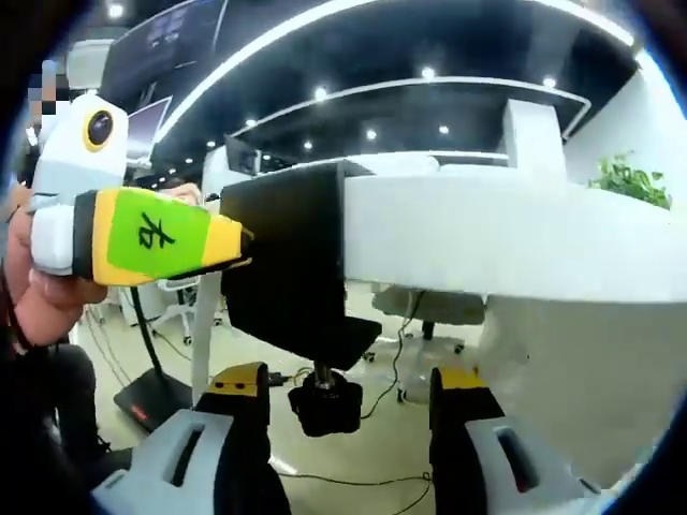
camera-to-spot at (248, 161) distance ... 1.90 meters
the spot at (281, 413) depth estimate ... 0.73 meters
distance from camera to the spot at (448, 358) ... 1.11 meters
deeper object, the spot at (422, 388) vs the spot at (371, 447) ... the spot at (422, 388)
